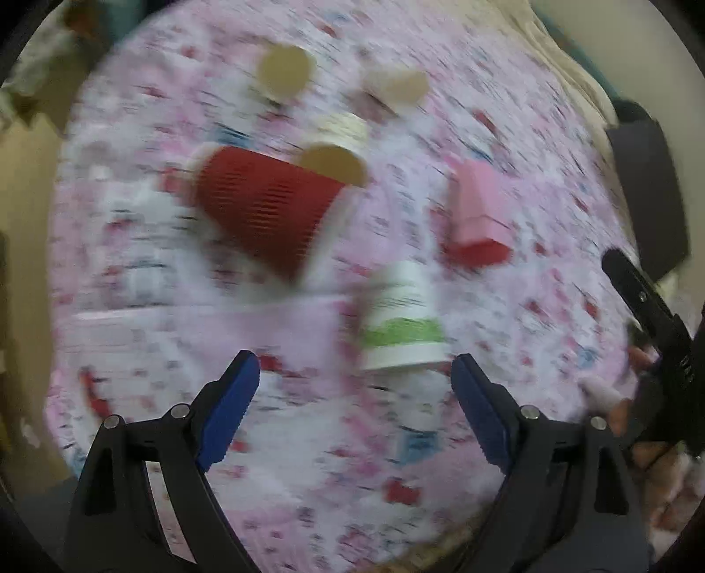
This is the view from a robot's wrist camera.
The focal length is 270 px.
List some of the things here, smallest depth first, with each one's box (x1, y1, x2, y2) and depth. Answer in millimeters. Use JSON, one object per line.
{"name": "red cup", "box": [193, 146, 344, 280], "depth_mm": 164}
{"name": "white green paper cup", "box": [359, 260, 449, 371], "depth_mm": 187}
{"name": "small yellow cup", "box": [297, 113, 369, 187], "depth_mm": 195}
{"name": "small yellow cup", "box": [256, 44, 316, 104], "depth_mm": 212}
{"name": "pink box", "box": [448, 160, 513, 268], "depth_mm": 239}
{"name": "small yellow cup", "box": [363, 65, 430, 115], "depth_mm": 253}

